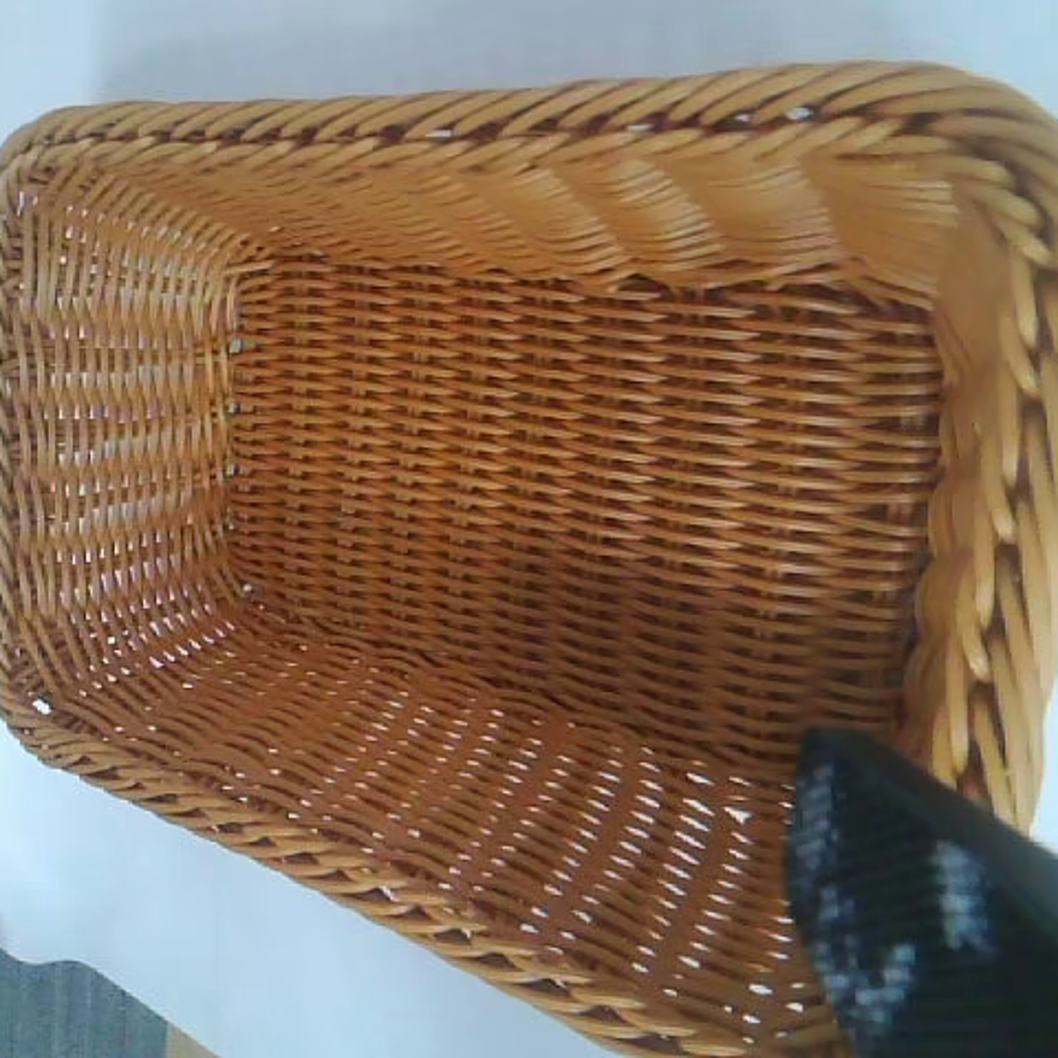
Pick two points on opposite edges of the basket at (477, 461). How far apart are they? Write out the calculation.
Real size ≈ 18.8 cm
Opposite edges: (526, 91), (526, 999)
Size in the image = 999 - 91 = 908 px
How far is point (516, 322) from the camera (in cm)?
31.0
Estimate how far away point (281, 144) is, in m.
0.25
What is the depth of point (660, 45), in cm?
28.5
